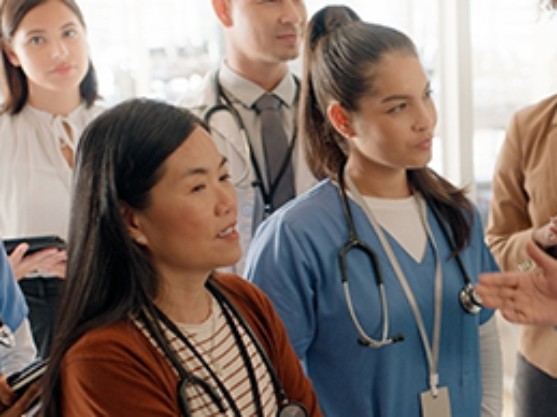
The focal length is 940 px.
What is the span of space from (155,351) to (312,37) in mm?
1078

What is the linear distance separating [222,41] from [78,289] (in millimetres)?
1815

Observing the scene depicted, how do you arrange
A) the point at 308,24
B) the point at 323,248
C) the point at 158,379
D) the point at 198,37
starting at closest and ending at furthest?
1. the point at 158,379
2. the point at 323,248
3. the point at 308,24
4. the point at 198,37

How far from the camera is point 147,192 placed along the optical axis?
167 cm

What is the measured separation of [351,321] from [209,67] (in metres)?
1.59

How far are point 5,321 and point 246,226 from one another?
0.77 m

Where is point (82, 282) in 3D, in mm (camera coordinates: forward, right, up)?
(1635, -324, -126)

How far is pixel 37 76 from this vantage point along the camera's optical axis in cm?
278

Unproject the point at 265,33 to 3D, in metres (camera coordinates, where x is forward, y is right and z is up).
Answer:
(2.73, -0.03, 0.49)

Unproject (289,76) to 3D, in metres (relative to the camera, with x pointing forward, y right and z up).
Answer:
(2.86, 0.04, 0.39)

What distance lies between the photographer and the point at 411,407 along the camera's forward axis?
6.43ft

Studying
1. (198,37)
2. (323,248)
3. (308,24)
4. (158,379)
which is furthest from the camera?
(198,37)

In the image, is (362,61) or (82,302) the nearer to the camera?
(82,302)

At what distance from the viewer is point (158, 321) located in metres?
1.61

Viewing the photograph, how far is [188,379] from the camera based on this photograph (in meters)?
1.56

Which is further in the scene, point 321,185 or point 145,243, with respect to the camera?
point 321,185

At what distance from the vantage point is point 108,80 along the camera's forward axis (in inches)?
129

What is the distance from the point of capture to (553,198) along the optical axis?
259cm

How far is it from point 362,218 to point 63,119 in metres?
1.14

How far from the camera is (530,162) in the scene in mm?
2684

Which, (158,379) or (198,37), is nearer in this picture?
(158,379)

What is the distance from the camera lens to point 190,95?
289cm

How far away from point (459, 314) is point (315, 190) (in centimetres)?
42
